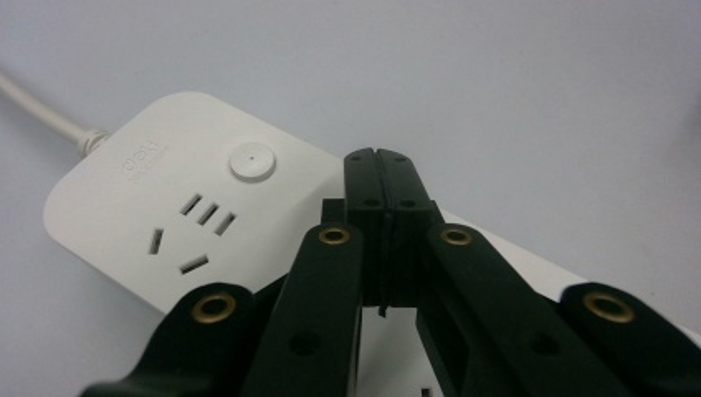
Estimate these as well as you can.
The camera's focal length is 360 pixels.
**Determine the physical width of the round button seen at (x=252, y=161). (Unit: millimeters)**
14mm

